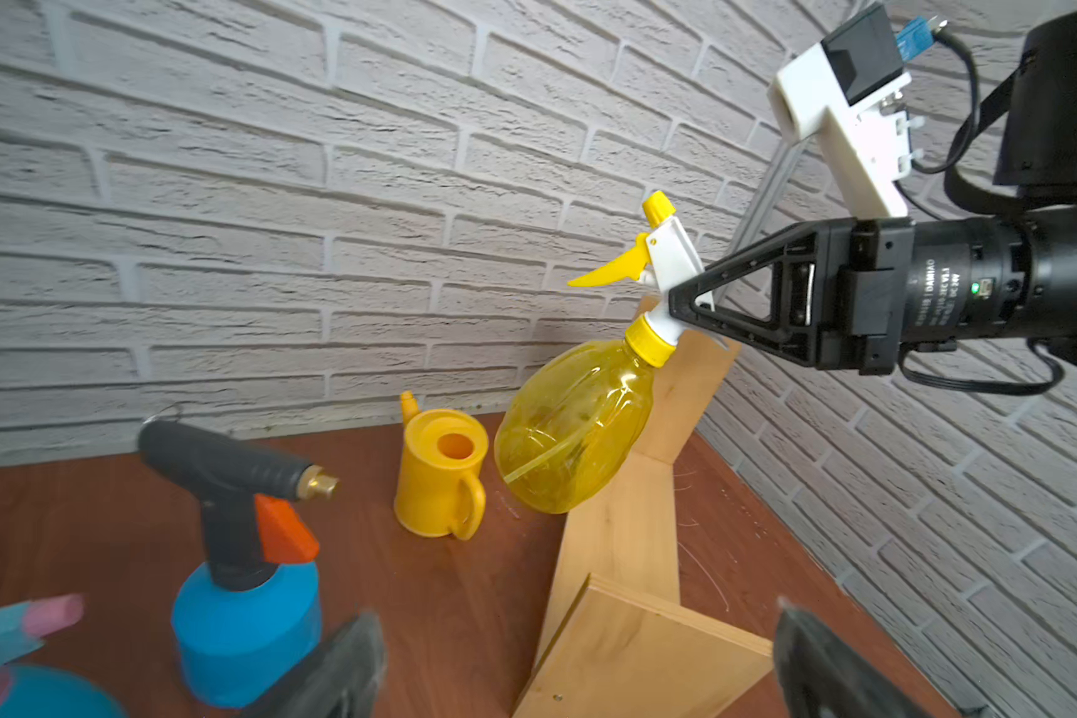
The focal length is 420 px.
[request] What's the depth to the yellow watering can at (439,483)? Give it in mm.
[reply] 473 mm
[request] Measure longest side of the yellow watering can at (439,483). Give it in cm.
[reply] 14.8 cm
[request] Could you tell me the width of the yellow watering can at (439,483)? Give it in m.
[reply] 0.089 m
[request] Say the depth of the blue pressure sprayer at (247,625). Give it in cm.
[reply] 30.6 cm
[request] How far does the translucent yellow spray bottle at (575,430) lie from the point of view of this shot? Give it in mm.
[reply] 268 mm
